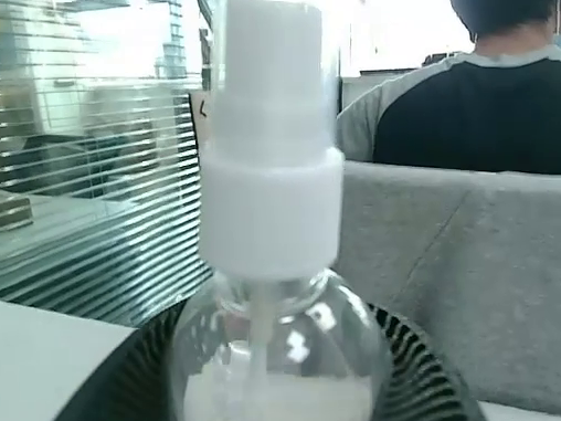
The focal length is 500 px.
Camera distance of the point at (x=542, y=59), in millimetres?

about 673 millimetres

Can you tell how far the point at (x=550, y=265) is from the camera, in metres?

about 0.41 metres

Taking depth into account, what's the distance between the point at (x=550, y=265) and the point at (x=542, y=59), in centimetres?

about 39 centimetres

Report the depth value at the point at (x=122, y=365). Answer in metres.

about 0.10 metres

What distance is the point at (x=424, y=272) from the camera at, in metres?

about 0.46 metres

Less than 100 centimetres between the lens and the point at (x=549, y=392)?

yes

